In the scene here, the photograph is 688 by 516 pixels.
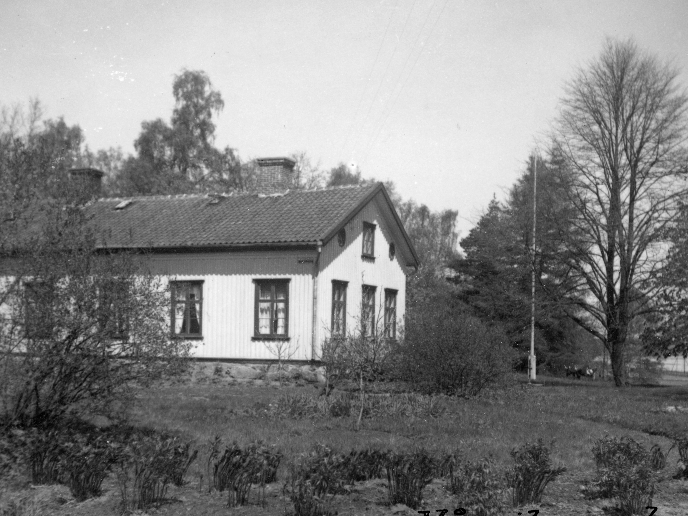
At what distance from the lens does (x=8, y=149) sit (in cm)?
1137

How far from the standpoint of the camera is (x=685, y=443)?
824cm

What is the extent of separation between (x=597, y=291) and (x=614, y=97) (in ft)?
24.5

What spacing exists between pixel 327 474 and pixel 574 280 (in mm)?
26838

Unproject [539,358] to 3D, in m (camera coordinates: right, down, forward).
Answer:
(10.36, 5.35, 41.24)

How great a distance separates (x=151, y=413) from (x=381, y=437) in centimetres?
457

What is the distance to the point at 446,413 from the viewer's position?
1459cm

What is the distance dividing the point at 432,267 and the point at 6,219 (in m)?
46.3

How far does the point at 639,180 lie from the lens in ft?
97.4

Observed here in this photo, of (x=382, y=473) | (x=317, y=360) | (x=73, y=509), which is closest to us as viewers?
(x=73, y=509)

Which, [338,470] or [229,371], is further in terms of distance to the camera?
[229,371]

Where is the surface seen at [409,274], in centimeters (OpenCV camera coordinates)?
(361, 90, 4283)

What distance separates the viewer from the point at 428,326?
56.9 feet

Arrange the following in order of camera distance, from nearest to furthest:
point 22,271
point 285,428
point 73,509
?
point 73,509
point 22,271
point 285,428

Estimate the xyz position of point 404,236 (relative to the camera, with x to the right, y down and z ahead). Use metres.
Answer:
(2.21, -0.80, 28.67)

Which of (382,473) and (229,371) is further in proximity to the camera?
(229,371)

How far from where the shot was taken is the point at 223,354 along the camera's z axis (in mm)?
23074

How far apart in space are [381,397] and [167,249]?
1064 centimetres

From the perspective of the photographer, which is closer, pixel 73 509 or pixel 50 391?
pixel 73 509

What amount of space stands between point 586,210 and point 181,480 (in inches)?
996

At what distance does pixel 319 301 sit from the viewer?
22.6 meters

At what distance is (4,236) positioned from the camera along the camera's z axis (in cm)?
1012

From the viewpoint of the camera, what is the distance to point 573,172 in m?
30.4
